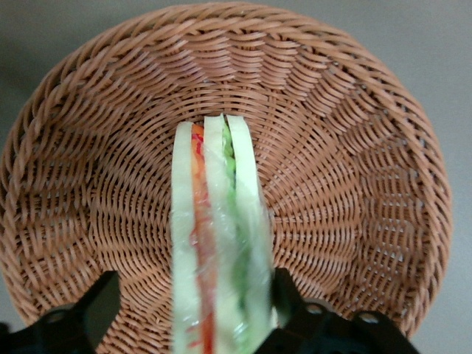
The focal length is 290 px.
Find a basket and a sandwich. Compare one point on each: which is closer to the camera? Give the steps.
Basket: pixel (353, 147), depth ≈ 20.7 cm
Sandwich: pixel (214, 192), depth ≈ 15.7 cm
Compare the depths: 15.7 < 20.7
Closer: sandwich
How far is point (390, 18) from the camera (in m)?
0.208
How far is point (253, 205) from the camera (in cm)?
15.5
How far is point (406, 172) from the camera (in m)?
0.184
